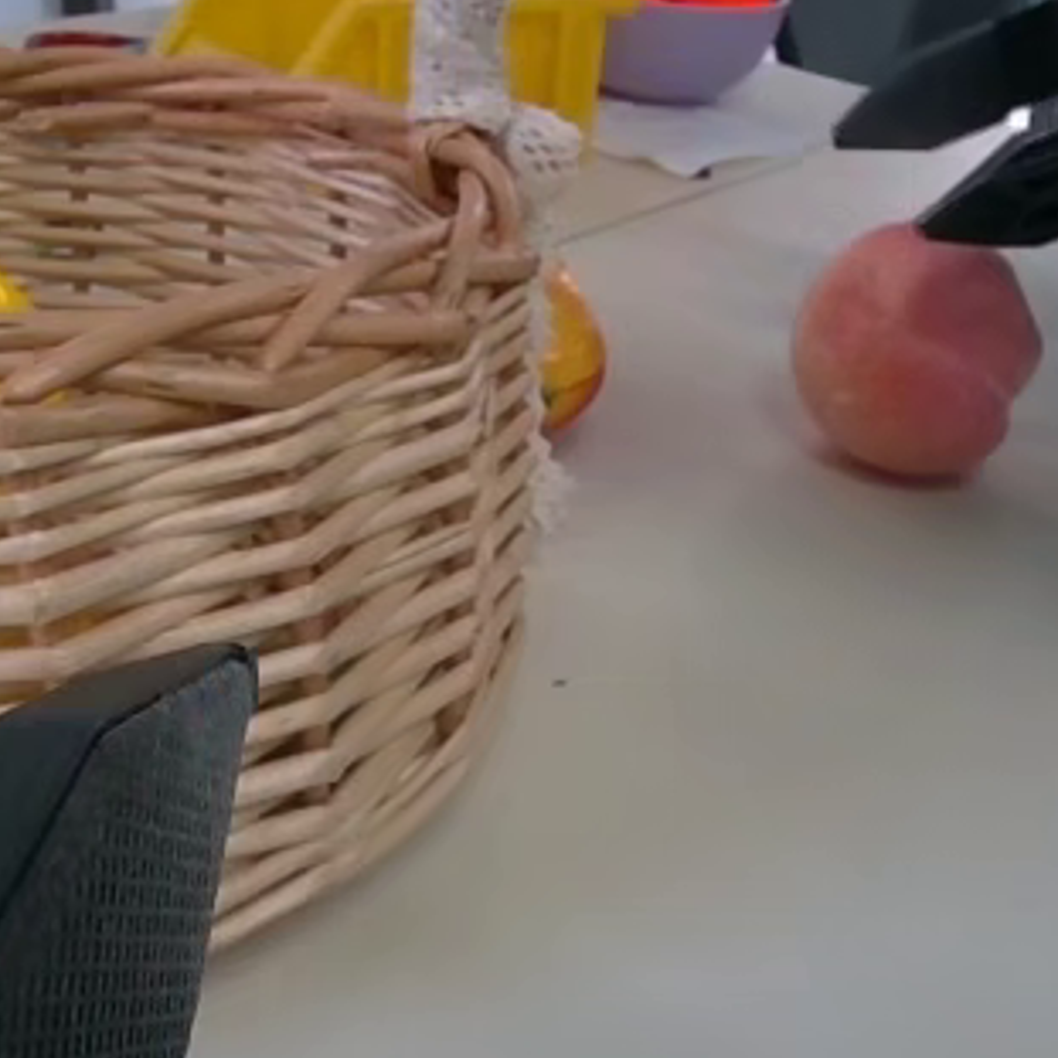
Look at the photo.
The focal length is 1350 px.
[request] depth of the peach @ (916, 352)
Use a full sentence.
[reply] In this image, the depth of the peach @ (916, 352) is roughly 34 cm.
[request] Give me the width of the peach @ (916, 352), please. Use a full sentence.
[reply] The peach @ (916, 352) is approximately 6 cm in width.
